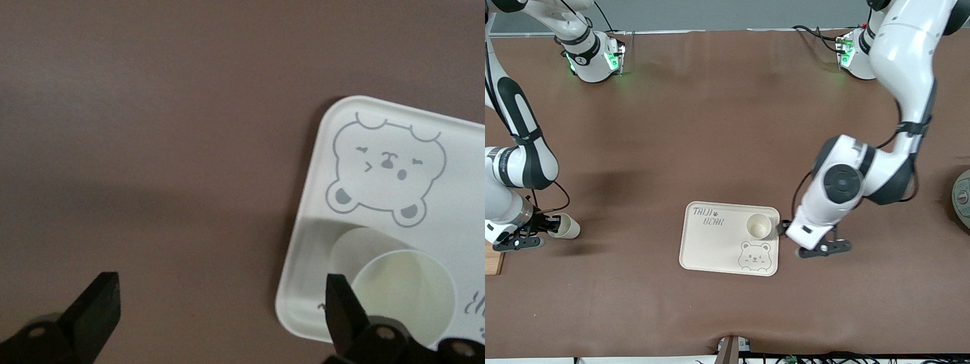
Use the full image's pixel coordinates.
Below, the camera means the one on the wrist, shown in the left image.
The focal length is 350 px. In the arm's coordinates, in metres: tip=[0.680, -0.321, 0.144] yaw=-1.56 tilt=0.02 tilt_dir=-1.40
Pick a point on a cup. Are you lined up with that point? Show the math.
Cup: at (402, 296)
Where the gripper would land: (229, 215)
Error right in the picture: about 0.142 m
Error up in the picture: about -0.064 m
Picture right, in the arm's axes = (cos(yaw), sin(yaw)) = (cos(-1.56), sin(-1.56)) = (0.011, -1.000)
Picture up, in the arm's axes = (-sin(yaw), cos(yaw)) = (1.000, 0.011)
Move = error right * picture right + error up * picture up = 0.142 * (0.011, -1.000) + (-0.064) * (1.000, 0.011) = (-0.062, -0.143) m
Goal = tip + move = (0.680, -0.321) + (-0.062, -0.143) = (0.618, -0.464) m
Distance to move = sqrt((-0.062)^2 + (-0.143)^2) = 0.156 m
Lined up (within 0.02 m)? 0.156 >= 0.02, so no
